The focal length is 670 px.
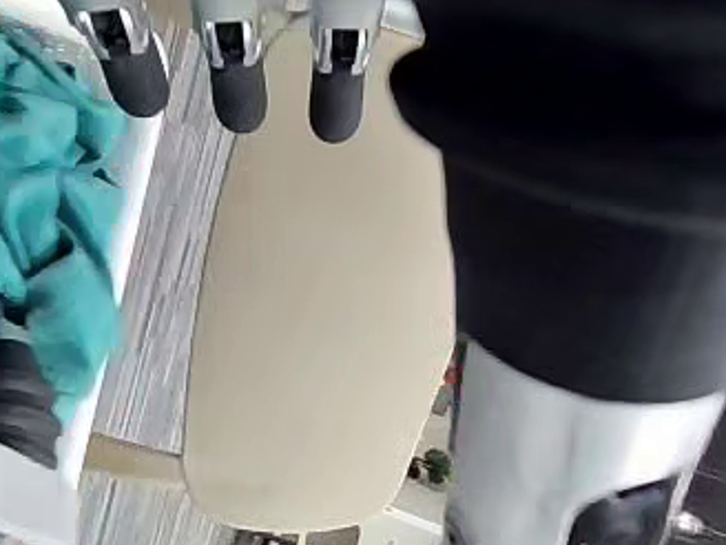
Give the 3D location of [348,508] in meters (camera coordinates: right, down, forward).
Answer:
(-0.013, 0.174, 0.496)

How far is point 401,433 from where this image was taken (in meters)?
0.50

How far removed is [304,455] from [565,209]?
1.444ft

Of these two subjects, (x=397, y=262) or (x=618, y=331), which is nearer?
(x=618, y=331)

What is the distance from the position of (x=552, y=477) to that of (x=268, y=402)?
0.40 meters

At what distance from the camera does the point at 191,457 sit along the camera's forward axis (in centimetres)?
46.0

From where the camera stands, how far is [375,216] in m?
0.43

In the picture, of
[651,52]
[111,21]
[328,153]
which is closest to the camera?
[651,52]

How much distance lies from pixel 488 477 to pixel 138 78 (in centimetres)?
11.1

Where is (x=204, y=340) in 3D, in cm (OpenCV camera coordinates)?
(-11.1, 4.6, 45.0)

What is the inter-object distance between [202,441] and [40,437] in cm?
26.6

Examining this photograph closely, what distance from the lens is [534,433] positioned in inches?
3.18

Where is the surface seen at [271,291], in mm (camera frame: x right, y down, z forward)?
(-64, 13, 442)

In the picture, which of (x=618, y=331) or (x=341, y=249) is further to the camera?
(x=341, y=249)

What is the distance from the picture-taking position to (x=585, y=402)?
0.07m

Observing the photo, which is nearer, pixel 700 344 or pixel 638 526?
pixel 700 344

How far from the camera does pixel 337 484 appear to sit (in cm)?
48.8

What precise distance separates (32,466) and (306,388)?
0.29m

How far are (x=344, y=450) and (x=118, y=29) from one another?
1.306 ft

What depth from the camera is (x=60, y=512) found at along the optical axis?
0.18 metres

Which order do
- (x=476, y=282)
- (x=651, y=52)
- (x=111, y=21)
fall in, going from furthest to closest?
1. (x=111, y=21)
2. (x=476, y=282)
3. (x=651, y=52)

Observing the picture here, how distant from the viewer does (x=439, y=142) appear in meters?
0.07

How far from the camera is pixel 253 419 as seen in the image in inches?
18.26
